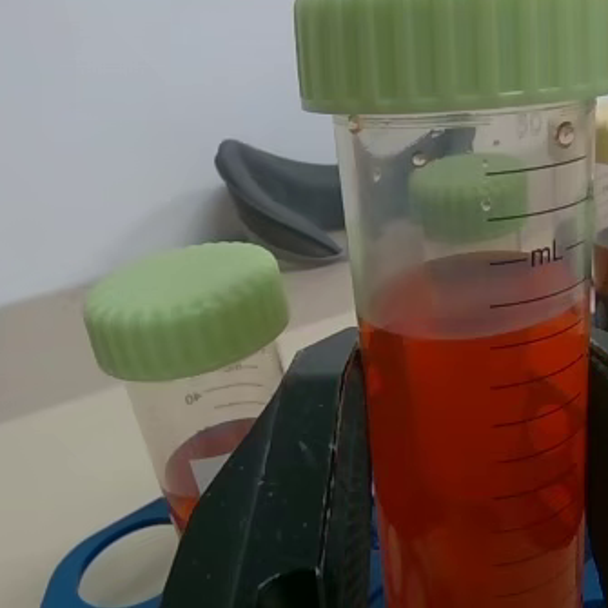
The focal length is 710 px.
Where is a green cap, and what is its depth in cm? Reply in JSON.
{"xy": [182, 314], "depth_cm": 12.3}
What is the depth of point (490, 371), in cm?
7.8
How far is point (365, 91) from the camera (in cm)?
7.0
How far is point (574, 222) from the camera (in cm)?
7.9
